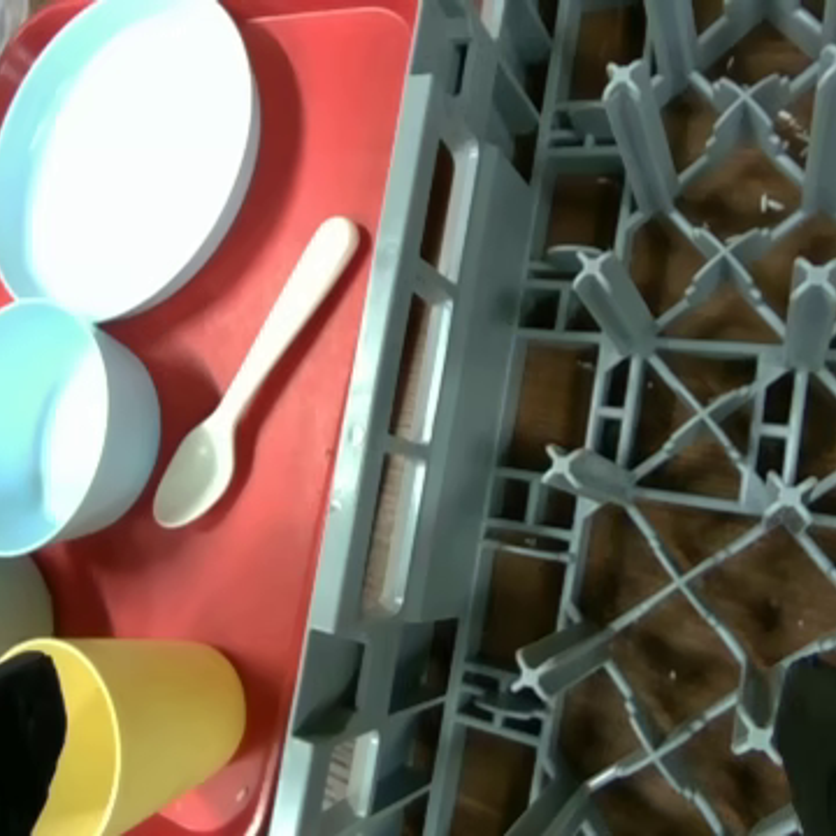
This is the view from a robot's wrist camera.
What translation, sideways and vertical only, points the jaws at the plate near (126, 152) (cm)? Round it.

Left 16 cm and up 3 cm.

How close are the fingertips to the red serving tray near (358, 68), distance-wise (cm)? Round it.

32 cm.

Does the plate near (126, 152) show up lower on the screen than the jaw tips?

No.

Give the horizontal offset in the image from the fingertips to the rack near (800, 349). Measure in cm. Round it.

Right 11 cm.

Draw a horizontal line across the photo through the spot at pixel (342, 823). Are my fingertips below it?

No.

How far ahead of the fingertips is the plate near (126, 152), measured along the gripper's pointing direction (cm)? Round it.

35 cm.

